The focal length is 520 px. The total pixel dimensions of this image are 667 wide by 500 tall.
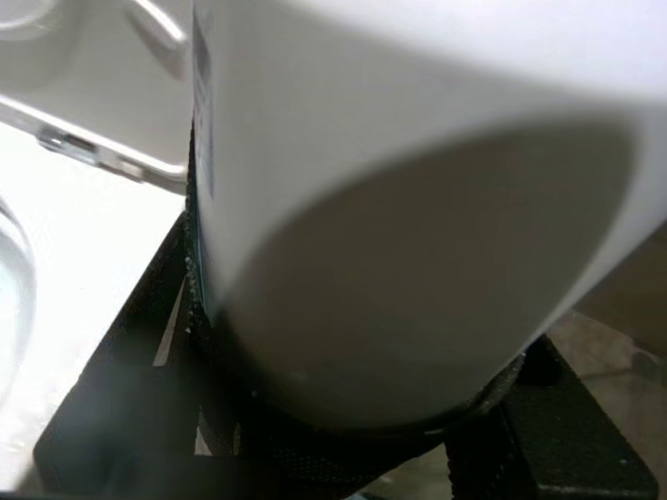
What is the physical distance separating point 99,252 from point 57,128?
110mm

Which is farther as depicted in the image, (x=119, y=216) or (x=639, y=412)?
(x=639, y=412)

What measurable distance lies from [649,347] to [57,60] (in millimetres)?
1160

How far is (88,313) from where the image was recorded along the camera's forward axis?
407 millimetres

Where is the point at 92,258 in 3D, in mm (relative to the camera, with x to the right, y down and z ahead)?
(-210, 7, 421)

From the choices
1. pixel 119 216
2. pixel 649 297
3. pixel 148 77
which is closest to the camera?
pixel 148 77

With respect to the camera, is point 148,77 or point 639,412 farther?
point 639,412

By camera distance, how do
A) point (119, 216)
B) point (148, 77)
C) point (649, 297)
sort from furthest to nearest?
point (649, 297)
point (119, 216)
point (148, 77)

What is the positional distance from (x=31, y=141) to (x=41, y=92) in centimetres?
8.7

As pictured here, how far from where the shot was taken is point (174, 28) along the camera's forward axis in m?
0.288

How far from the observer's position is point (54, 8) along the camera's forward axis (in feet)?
0.931

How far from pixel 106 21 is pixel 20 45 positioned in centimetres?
7.9

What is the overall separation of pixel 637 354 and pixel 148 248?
1.027 m

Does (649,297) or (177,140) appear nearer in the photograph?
(177,140)

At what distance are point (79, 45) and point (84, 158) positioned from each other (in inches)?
5.76

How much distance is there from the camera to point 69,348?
39.6 centimetres

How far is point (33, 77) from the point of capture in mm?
346

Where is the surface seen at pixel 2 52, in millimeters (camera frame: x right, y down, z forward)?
(-229, -137, 323)

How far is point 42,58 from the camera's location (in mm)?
325

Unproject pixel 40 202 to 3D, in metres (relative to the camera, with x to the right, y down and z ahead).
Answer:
(-0.260, -0.042, 0.422)

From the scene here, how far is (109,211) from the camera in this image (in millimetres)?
438

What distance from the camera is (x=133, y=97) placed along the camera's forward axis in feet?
1.160

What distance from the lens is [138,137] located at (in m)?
0.398
